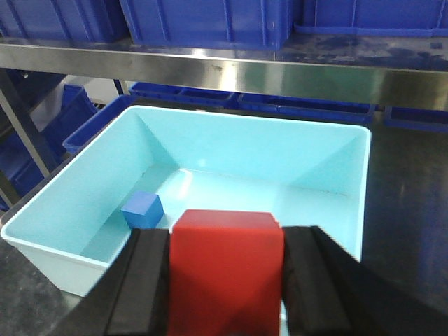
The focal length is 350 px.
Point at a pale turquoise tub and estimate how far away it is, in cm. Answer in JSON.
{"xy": [41, 234], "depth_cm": 36.3}
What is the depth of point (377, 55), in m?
0.547
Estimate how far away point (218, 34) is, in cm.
63.8
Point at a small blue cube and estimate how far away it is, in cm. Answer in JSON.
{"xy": [142, 208], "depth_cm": 41.7}
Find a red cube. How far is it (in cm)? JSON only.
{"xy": [226, 284], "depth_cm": 10.1}
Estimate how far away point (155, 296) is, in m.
0.078
